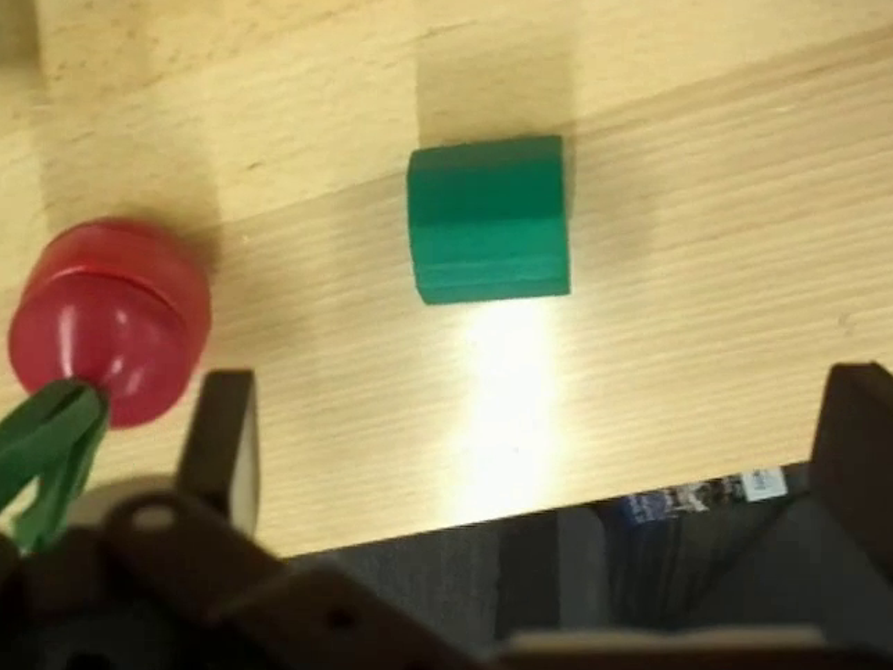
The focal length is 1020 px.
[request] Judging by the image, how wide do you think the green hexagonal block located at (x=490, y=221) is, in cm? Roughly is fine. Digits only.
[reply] 4
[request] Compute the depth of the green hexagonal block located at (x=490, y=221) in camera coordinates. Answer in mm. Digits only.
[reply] 237
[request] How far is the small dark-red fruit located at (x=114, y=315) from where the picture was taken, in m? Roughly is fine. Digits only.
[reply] 0.25
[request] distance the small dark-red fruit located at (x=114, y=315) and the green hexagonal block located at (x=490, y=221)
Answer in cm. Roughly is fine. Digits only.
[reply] 9
